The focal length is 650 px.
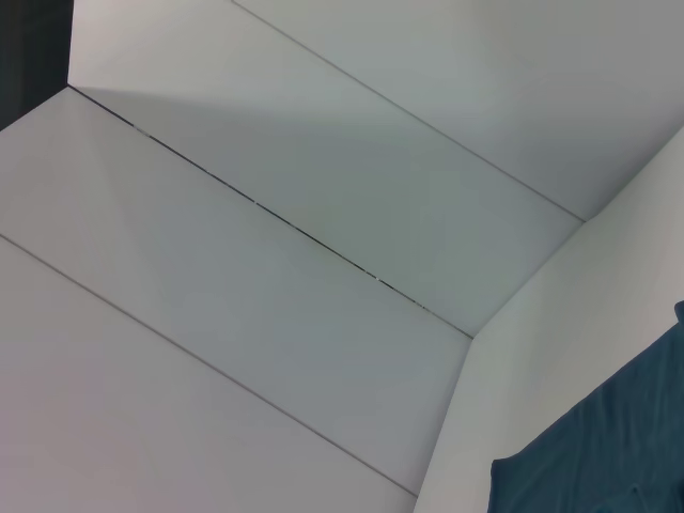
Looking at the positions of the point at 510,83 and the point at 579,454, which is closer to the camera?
the point at 579,454

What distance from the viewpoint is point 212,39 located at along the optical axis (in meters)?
1.237

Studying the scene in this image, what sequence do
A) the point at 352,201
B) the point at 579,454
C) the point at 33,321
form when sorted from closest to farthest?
1. the point at 579,454
2. the point at 33,321
3. the point at 352,201

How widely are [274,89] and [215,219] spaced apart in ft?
0.988

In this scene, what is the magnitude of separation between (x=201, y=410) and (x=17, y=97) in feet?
5.876

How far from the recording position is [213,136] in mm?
1365

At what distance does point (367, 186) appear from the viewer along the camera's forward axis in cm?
132.9

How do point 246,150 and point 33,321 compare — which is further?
point 246,150

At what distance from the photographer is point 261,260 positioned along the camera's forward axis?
1.355 m

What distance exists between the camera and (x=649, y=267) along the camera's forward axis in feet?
2.663

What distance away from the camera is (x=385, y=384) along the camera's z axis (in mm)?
1304

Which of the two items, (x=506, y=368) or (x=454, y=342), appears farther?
(x=454, y=342)

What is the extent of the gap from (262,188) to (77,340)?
498 millimetres

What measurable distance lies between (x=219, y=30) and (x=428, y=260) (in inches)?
24.44

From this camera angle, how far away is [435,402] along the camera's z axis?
1.328 metres

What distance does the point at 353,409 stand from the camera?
1.243m

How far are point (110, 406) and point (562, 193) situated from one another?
880 mm

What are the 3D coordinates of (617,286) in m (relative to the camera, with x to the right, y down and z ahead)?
(0.360, 0.036, 0.876)

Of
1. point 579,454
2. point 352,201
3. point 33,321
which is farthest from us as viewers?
point 352,201

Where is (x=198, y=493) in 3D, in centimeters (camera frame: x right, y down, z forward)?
(-24.5, 38.0, 106.2)

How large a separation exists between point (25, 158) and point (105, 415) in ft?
1.785

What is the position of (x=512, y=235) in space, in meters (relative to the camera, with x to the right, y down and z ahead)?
(0.328, -0.049, 1.299)

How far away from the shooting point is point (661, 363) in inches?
25.25
